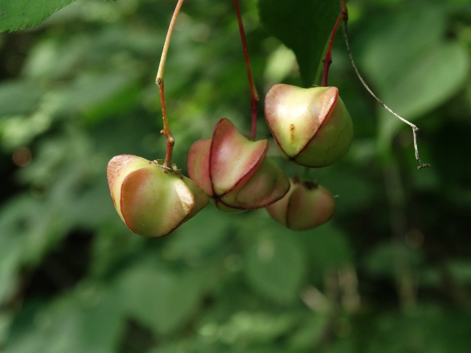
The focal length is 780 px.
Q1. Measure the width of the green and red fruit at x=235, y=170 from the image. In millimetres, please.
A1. 13 millimeters

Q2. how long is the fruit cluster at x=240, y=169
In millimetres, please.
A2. 31 millimeters

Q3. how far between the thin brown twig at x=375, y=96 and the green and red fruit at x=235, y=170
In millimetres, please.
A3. 21 millimeters

